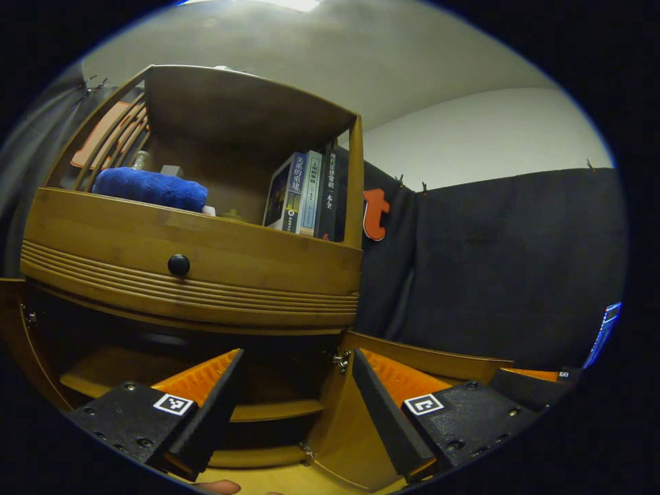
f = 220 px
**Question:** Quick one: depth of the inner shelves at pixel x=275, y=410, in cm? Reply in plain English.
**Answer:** It's about 29.9 cm away.

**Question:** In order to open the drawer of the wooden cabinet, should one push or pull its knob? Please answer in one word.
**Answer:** Pull

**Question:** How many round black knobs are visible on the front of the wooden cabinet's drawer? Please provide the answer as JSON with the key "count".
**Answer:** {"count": 1}

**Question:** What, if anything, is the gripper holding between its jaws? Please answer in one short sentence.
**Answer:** The gripper is not holding anything.

